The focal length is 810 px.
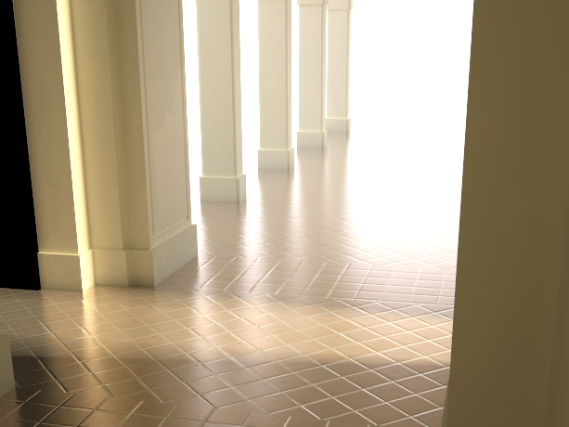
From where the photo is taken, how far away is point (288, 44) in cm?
1776

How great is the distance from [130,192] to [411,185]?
26.3 feet

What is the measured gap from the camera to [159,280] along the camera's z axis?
31.4 feet

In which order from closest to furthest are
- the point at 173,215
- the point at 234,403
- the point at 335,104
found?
the point at 234,403 → the point at 173,215 → the point at 335,104

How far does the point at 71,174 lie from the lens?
9.03m

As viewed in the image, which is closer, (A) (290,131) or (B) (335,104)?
(A) (290,131)

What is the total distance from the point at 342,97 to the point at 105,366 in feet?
63.1

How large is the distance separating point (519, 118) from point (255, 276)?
6274 mm

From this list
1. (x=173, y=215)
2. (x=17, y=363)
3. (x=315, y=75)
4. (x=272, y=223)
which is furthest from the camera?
(x=315, y=75)

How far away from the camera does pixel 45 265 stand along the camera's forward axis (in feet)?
30.4

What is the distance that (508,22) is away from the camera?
12.4 ft

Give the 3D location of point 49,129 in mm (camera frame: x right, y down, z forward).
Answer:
(-2556, -901, 8975)

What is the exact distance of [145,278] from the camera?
9.45 metres

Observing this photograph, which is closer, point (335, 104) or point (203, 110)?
point (203, 110)

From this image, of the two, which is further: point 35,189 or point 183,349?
point 35,189

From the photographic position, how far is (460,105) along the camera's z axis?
118ft

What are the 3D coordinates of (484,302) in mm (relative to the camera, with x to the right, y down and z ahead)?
(999, 444, 4046)

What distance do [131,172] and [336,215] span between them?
15.8ft

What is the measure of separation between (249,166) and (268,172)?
0.97 metres

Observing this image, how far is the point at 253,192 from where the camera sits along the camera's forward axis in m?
15.5

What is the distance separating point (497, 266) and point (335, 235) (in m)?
7.96

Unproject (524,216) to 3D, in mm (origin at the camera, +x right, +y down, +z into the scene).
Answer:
(1145, 20, 3922)

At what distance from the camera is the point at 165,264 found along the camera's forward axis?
32.0 ft
